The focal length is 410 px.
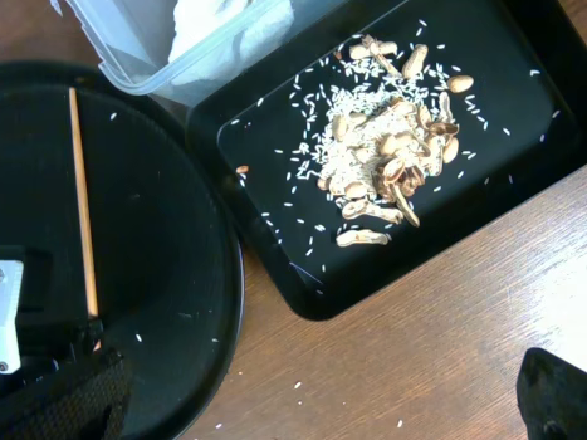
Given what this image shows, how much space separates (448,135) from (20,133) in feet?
1.21

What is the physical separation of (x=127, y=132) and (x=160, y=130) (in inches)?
1.19

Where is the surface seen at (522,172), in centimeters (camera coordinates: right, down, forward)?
(17.6, -3.6, 30.1)

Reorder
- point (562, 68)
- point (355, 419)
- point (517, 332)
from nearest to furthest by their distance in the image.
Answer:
point (562, 68) < point (517, 332) < point (355, 419)

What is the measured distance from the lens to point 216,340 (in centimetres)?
35.2

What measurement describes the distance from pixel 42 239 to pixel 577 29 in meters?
0.47

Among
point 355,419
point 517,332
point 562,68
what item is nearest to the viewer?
point 562,68

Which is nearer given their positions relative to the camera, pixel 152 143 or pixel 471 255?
pixel 471 255

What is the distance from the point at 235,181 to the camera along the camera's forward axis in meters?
0.34

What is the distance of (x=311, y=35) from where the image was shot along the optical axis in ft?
0.99

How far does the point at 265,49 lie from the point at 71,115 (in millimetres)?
183

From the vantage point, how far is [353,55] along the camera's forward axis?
0.32m

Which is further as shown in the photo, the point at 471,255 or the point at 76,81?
the point at 76,81

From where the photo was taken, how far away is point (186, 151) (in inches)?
13.60

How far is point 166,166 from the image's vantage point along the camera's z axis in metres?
0.35

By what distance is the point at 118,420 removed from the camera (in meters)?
0.09

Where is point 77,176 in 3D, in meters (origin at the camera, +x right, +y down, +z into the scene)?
(-0.188, -0.038, 0.369)

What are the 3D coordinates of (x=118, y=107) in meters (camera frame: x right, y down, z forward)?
(-0.148, -0.096, 0.358)

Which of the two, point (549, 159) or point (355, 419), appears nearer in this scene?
point (549, 159)

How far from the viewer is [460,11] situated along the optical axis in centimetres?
30.5

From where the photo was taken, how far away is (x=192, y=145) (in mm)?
329

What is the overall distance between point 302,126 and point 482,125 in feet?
0.46

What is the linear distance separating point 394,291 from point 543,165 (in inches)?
5.92
